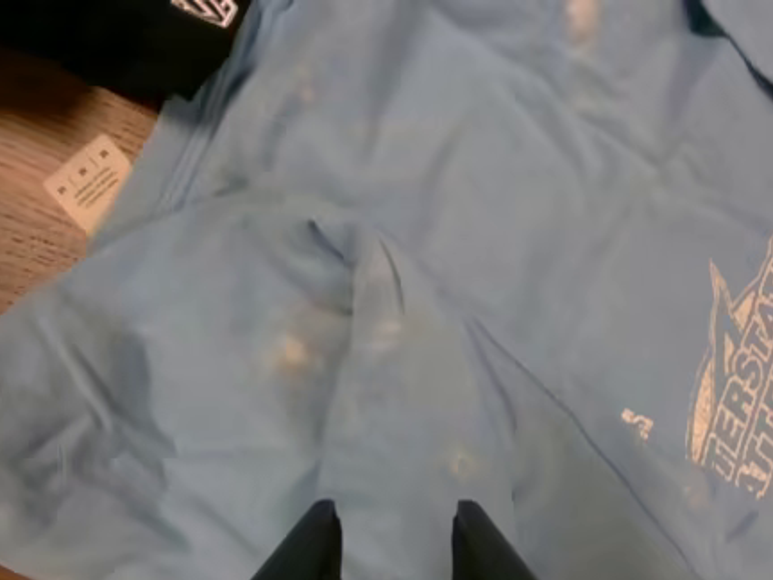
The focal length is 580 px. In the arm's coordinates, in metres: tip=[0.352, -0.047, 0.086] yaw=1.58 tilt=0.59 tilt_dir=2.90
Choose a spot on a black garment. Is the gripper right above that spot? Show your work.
Black garment: at (144, 51)
Spot straight below the gripper: (351, 462)
Gap right in the picture: about -0.068 m
Gap up in the picture: about 0.125 m
Picture right, in the arm's axes = (cos(yaw), sin(yaw)) = (cos(1.58), sin(1.58)) = (-0.009, 1.000)
Picture up, in the arm's axes = (-sin(yaw), cos(yaw)) = (-1.000, -0.009)
Move = gap right * picture right + gap up * picture up = -0.068 * (-0.009, 1.000) + 0.125 * (-1.000, -0.009) = (-0.124, -0.069) m
Target = tip + move = (0.352, -0.047) + (-0.124, -0.069) = (0.228, -0.116) m
Length of the move = sqrt((-0.124)^2 + (-0.069)^2) = 0.142 m
Lined up (within 0.02 m)? 0.142 >= 0.02, so no
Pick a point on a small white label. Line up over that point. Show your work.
Small white label: at (84, 185)
Spot straight below the gripper: (351, 462)
Gap right in the picture: about -0.087 m
Gap up in the picture: about 0.087 m
Picture right, in the arm's axes = (cos(yaw), sin(yaw)) = (cos(1.58), sin(1.58)) = (-0.009, 1.000)
Picture up, in the arm's axes = (-sin(yaw), cos(yaw)) = (-1.000, -0.009)
Move = gap right * picture right + gap up * picture up = -0.087 * (-0.009, 1.000) + 0.087 * (-1.000, -0.009) = (-0.086, -0.088) m
Target = tip + move = (0.352, -0.047) + (-0.086, -0.088) = (0.266, -0.135) m
Length of the move = sqrt((-0.086)^2 + (-0.088)^2) = 0.123 m
Lined up before moving (within 0.02 m)? 0.123 >= 0.02, so no
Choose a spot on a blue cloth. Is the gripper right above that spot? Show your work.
Blue cloth: at (494, 271)
Spot straight below the gripper: (351, 462)
Gap right in the picture: about 0.050 m
Gap up in the picture: about 0.065 m
Picture right, in the arm's axes = (cos(yaw), sin(yaw)) = (cos(1.58), sin(1.58)) = (-0.009, 1.000)
Picture up, in the arm's axes = (-sin(yaw), cos(yaw)) = (-1.000, -0.009)
Move = gap right * picture right + gap up * picture up = 0.050 * (-0.009, 1.000) + 0.065 * (-1.000, -0.009) = (-0.065, 0.049) m
Target = tip + move = (0.352, -0.047) + (-0.065, 0.049) = (0.287, 0.002) m
Length of the move = sqrt((-0.065)^2 + 0.049^2) = 0.081 m
Lined up (within 0.02 m)? 0.081 >= 0.02, so no
